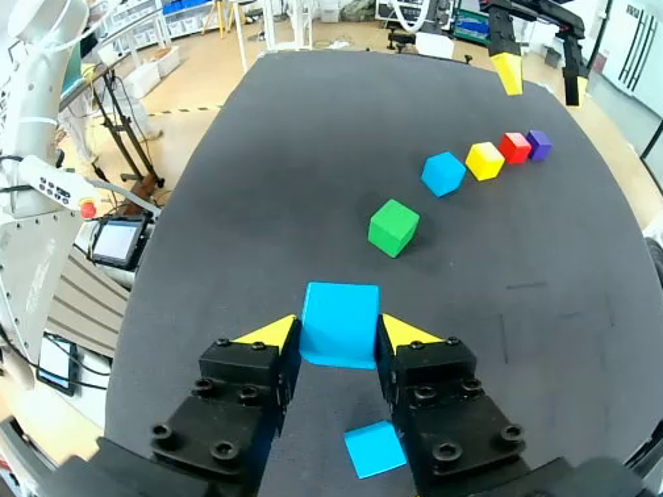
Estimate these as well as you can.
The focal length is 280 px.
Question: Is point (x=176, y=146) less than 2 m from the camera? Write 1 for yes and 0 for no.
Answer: 1

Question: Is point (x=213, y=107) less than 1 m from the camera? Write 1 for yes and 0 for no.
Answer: 0

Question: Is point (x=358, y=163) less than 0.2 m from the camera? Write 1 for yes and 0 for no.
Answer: 0

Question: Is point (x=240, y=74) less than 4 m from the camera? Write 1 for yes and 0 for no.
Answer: 1

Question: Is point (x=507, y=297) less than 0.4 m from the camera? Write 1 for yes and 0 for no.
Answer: 1

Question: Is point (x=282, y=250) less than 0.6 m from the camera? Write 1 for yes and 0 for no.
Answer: 1

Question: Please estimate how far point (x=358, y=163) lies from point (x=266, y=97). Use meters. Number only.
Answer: 0.200

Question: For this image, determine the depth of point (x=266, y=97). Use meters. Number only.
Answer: 0.366

